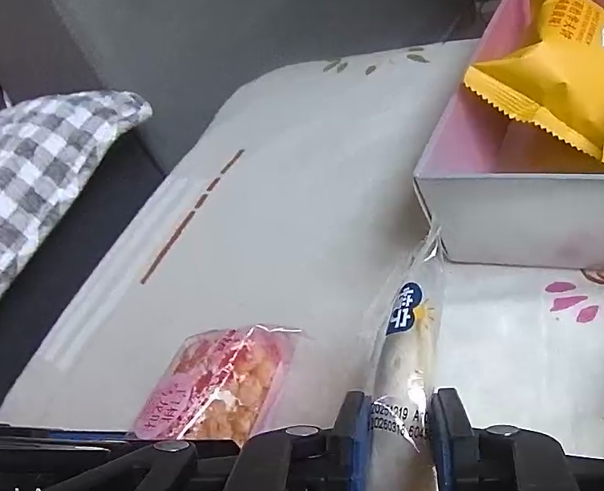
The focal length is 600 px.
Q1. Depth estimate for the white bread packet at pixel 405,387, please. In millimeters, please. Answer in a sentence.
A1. The distance from the camera to the white bread packet at pixel 405,387 is 131 mm.

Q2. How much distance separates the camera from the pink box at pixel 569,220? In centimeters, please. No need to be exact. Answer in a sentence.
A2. The z-distance from the camera to the pink box at pixel 569,220 is 19 cm.

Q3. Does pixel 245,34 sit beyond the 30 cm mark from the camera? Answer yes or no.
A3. Yes

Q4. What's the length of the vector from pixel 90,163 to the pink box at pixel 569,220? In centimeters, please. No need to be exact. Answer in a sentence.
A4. The direct distance between pixel 90,163 and the pink box at pixel 569,220 works out to 33 cm.

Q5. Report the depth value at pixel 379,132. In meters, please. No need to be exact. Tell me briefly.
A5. Pixel 379,132 appears at a camera distance of 0.32 m.

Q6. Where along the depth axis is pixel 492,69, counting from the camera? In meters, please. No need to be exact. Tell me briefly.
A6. Pixel 492,69 has a depth from the camera of 0.24 m.

